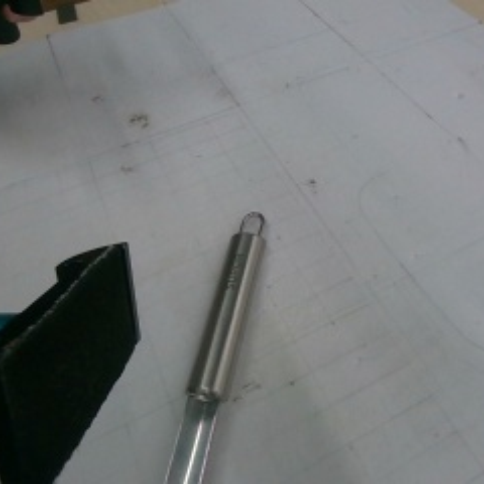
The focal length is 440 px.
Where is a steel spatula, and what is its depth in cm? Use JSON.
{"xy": [226, 325], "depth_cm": 23.3}
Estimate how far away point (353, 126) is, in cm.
34.2
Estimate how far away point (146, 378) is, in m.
0.232
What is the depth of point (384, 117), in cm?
34.6
